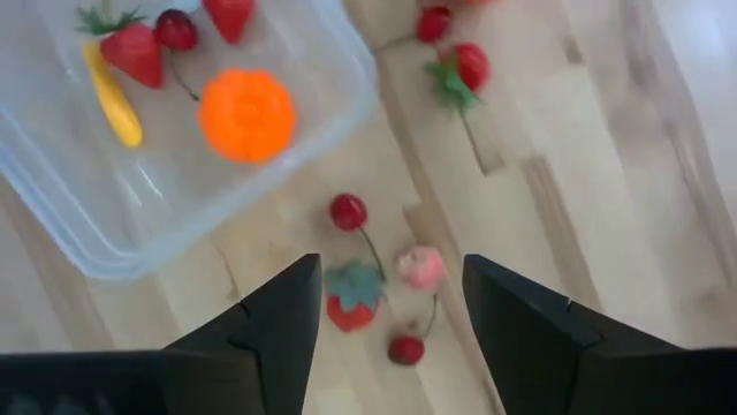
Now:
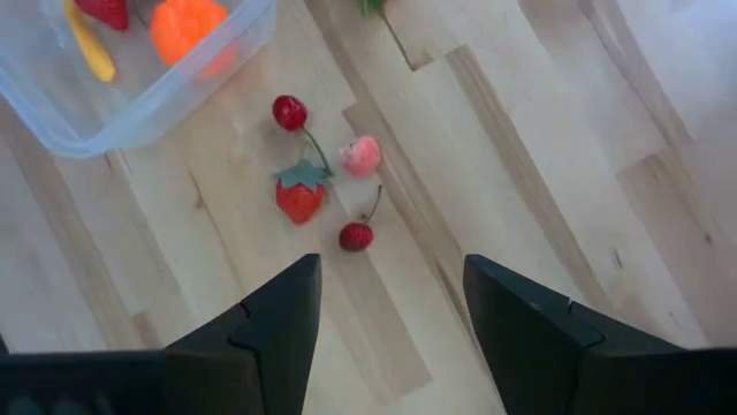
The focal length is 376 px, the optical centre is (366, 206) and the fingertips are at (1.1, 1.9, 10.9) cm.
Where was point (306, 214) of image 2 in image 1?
[356, 325]
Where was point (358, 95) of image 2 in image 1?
[422, 194]
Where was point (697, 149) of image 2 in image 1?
out of view
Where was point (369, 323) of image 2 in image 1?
out of view
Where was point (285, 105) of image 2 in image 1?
[344, 206]
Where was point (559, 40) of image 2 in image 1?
[637, 160]
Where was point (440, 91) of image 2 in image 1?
[509, 199]
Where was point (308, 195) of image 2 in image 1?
[365, 313]
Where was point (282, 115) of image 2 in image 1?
[340, 216]
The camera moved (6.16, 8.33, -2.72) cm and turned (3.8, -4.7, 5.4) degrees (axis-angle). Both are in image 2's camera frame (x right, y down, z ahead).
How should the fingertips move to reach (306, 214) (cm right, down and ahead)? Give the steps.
Match in image 1: (356, 325)
Lens distortion: small
Without the rotation = (356, 325) rotated by (-3.8, 4.7, -5.4) degrees = (400, 352)
Shift in y = 352 - 214 = 138 px
Pixels from centre = 352 - 206 = 146 px
Depth = (focal length * move down - pixels from centre * move ahead) / shift = (376 * 8.33 - 146 * (-2.72)) / 138 = (3132.08 - (-397.12)) / 138 = 3529.2 / 138 = 25.6 cm
Right of the camera = (x - centre x) * depth / focal length = (306 - 366) * 25.6 / 376 = -4.1 cm
Down from the camera = (y - centre y) * depth / focal length = (214 - 206) * 25.6 / 376 = 0.5 cm
From the fingertips = (right, down, depth) - fingertips = (-4.1, 0.5, 25.6) - (1.1, 1.9, 10.9) = (-5.2, -1.4, 14.7) cm
Between the fingers? no
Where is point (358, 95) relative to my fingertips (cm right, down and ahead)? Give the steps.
Match in image 1: (422, 194)
Lens distortion: small
Without the rotation = (422, 194) rotated by (-3.8, 4.7, -5.4) degrees = (454, 212)
Shift in y = 212 - 95 = 117 px
Pixels from centre = 212 - 206 = 6 px
Depth = (focal length * move down - pixels from centre * move ahead) / shift = (376 * 8.33 - 6 * (-2.72)) / 117 = (3132.08 - (-16.32)) / 117 = 3148.4 / 117 = 26.9 cm
Right of the camera = (x - centre x) * depth / focal length = (358 - 366) * 26.9 / 376 = -0.6 cm
Down from the camera = (y - centre y) * depth / focal length = (95 - 206) * 26.9 / 376 = -7.9 cm
From the fingertips = (right, down, depth) - fingertips = (-0.6, -7.9, 26.9) - (1.1, 1.9, 10.9) = (-1.7, -9.8, 16.0) cm
Between the fingers? no
